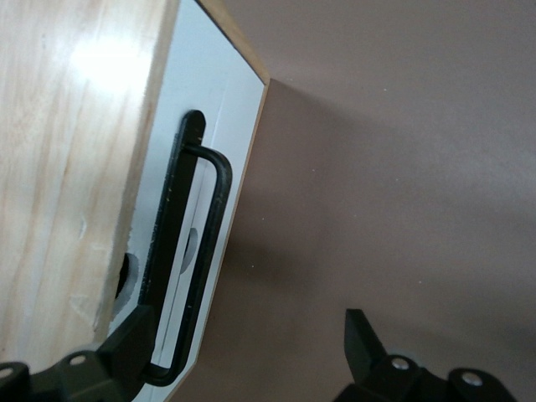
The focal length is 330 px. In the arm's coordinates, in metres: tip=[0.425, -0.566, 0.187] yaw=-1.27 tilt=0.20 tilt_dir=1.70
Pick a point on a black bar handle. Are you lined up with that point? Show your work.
Black bar handle: at (159, 376)
Going straight down, the gripper lands at: (297, 250)
Error right in the image: about -0.067 m
Error up in the image: about -0.047 m
Image right, in the arm's axes = (cos(yaw), sin(yaw)) = (cos(-1.27), sin(-1.27)) = (0.296, -0.955)
Image up, in the arm's axes = (-sin(yaw), cos(yaw)) = (0.955, 0.296)
Move = error right * image right + error up * image up = -0.067 * (0.296, -0.955) + (-0.047) * (0.955, 0.296) = (-0.065, 0.050) m
Goal = tip + move = (0.425, -0.566) + (-0.065, 0.050) = (0.360, -0.516) m
Length of the move = sqrt((-0.065)^2 + 0.050^2) = 0.082 m
Lined up (within 0.02 m)? 0.082 >= 0.02, so no
